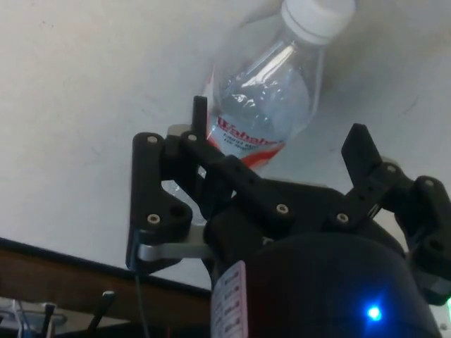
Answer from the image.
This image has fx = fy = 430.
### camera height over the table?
19.5 centimeters.

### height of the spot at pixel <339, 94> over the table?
0.0 centimeters.

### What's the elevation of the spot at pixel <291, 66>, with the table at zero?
4.2 centimeters.

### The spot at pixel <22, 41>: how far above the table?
0.0 centimeters.

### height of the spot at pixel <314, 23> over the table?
4.1 centimeters.

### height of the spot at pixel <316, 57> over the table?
3.9 centimeters.

